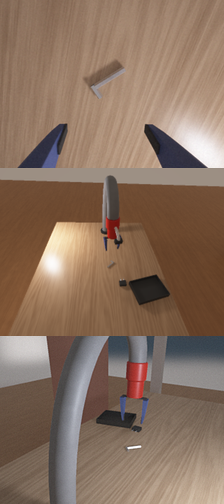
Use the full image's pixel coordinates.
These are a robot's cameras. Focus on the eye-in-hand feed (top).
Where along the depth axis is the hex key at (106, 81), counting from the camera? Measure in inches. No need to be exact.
9 in.
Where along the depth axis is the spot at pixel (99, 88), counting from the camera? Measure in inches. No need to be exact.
9 in.
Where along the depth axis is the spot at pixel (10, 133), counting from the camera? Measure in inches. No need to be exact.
10 in.
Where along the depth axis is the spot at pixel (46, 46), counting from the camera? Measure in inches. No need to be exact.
8 in.
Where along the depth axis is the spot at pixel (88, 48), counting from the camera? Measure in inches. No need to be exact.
9 in.
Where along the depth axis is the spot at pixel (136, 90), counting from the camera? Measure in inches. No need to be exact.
10 in.
